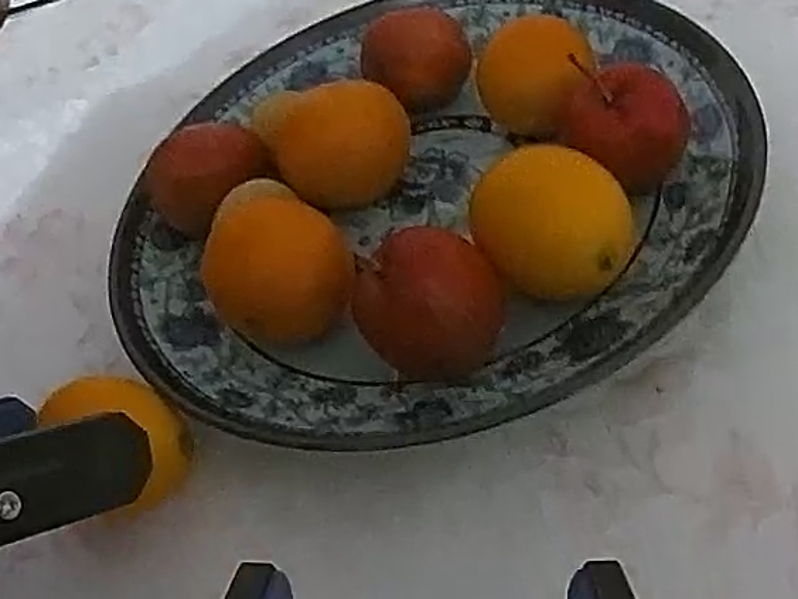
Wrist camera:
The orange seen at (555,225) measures 1.4 inches across.
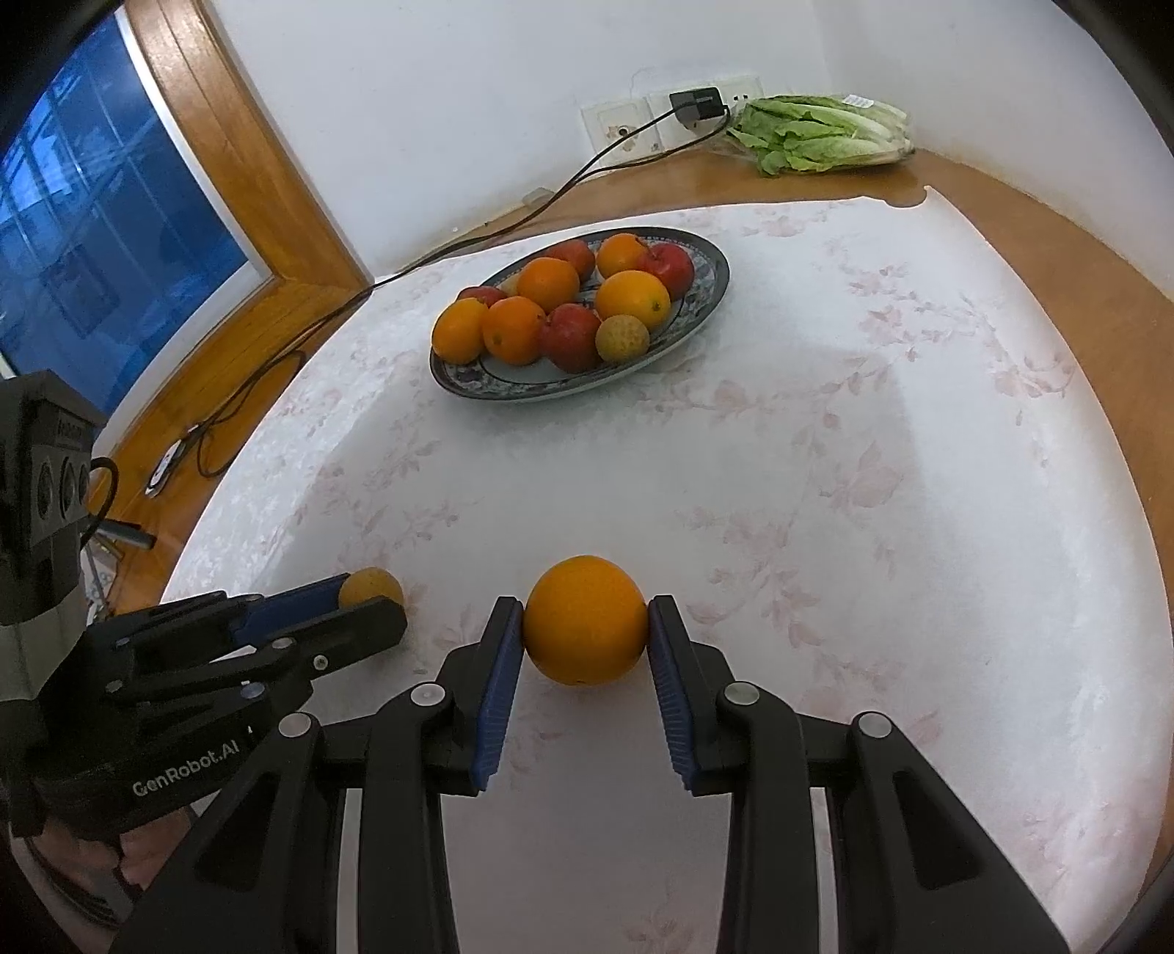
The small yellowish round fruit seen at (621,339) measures 0.9 inches across.
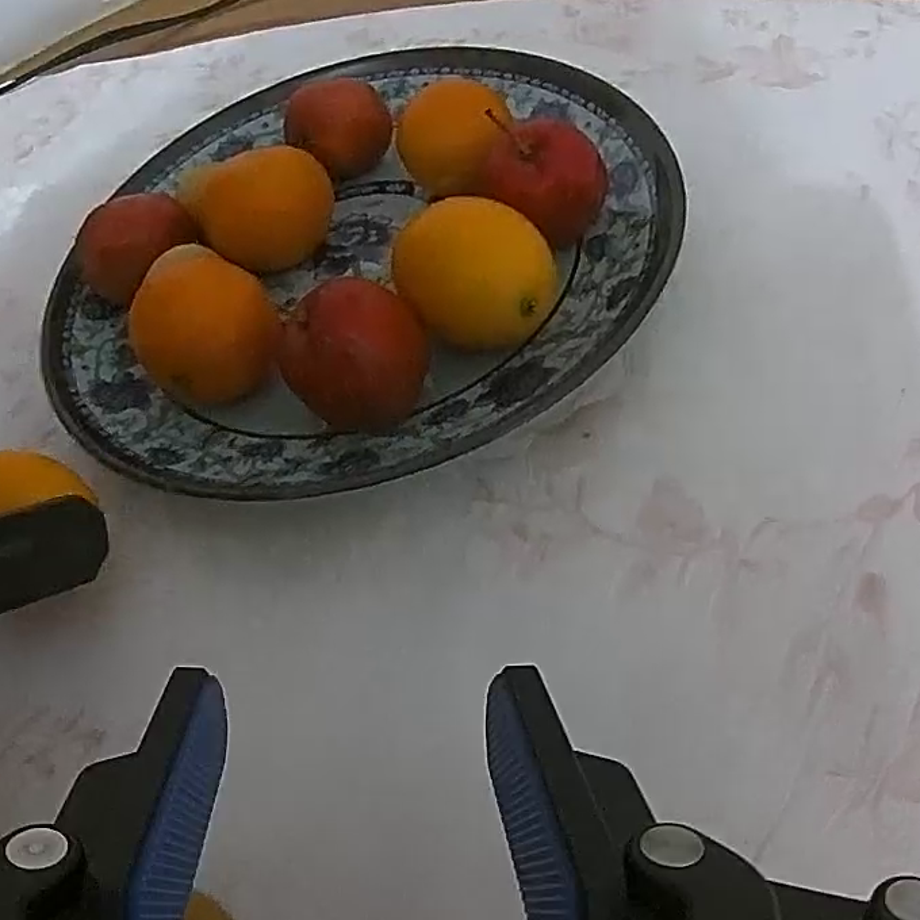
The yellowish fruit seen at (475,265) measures 1.2 inches across.
